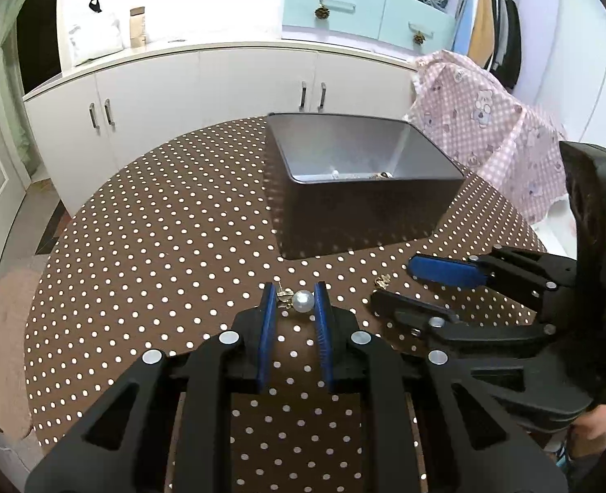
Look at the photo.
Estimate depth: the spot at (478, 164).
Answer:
Roughly 24.8 inches.
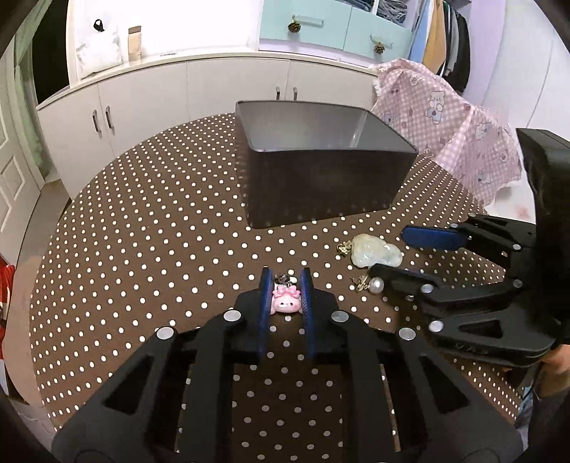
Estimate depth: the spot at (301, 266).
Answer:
Roughly 5.8 inches.
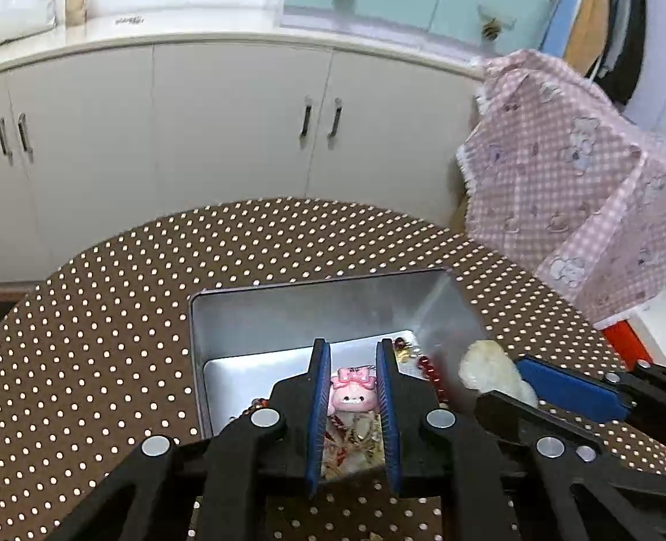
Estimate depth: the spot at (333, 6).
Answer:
Roughly 25.5 inches.
